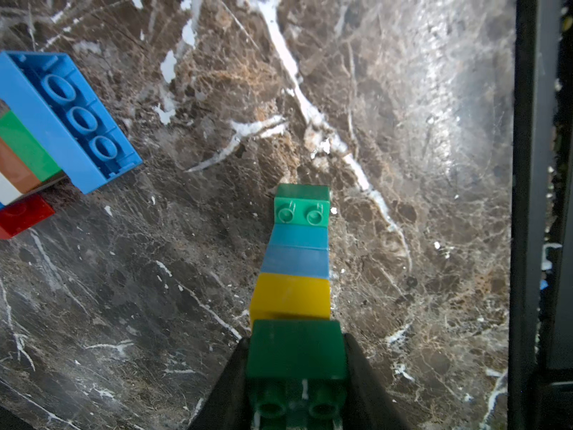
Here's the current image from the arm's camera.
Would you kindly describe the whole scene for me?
A brown and grey marble-patterned surface with white veins fills most of the view. Near the bottom centre, dark gripper fingers are on either side of a stack of green, yellow and blue toy bricks, and another group of joined bricks in blue, green, brown, white and red sits at the left. A black frame-like edge runs down the right side.
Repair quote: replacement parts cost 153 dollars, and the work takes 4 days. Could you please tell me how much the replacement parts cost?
The replacement parts cost 153 dollars.
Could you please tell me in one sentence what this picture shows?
A gripper at the bottom of the view is at a stack of colourful toy building bricks on a marble-patterned surface, with more joined bricks at the left.
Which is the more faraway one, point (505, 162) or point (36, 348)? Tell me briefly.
point (36, 348)
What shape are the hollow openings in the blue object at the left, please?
Round, like rings
